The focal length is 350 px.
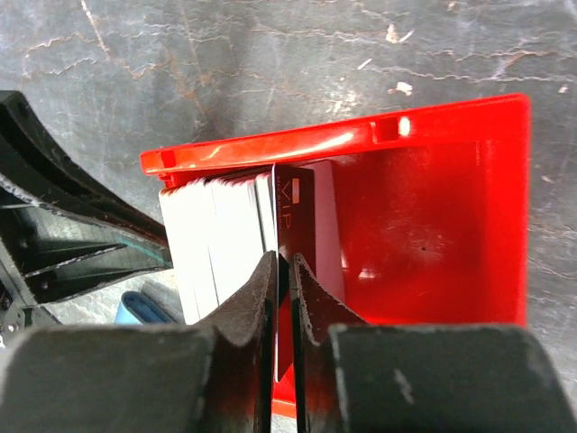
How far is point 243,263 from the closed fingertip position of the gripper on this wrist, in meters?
0.028

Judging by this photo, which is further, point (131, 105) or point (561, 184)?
point (131, 105)

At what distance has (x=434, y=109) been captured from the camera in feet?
0.318

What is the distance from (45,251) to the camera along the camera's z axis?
0.187m

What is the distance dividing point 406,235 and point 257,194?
0.272 ft

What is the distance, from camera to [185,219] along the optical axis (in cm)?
18.0

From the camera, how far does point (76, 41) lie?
26.5 cm

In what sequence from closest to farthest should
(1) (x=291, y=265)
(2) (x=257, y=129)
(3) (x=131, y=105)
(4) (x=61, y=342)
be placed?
(4) (x=61, y=342), (1) (x=291, y=265), (2) (x=257, y=129), (3) (x=131, y=105)

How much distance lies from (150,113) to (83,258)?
11.3 centimetres

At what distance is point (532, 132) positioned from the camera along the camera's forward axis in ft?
0.494

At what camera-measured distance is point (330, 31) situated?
0.586ft

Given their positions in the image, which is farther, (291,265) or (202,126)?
(202,126)

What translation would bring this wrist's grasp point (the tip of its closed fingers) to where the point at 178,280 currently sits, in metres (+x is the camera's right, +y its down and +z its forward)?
(-0.058, 0.017, 0.045)

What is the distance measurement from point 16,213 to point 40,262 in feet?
0.095

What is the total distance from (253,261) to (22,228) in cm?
11.8

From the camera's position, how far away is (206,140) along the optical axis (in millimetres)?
231

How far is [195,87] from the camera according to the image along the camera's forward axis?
226 millimetres

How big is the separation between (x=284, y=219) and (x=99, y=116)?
0.215 metres

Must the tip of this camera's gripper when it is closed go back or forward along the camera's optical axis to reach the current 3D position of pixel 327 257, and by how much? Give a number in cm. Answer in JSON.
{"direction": "forward", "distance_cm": 3.7}

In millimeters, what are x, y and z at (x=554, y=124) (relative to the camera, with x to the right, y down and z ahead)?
(112, -39, 147)

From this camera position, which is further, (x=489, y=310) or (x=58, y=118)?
(x=58, y=118)

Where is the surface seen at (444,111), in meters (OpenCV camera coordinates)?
(0.043, -0.029, 0.095)

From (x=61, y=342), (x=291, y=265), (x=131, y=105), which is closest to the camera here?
(x=61, y=342)

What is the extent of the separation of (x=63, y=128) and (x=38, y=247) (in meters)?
0.157

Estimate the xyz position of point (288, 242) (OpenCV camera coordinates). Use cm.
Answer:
(0.1, 1.0, 14.0)

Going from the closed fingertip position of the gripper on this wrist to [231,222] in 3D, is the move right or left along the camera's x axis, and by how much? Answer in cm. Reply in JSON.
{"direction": "left", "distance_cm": 2.4}

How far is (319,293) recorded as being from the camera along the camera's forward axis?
0.098 m
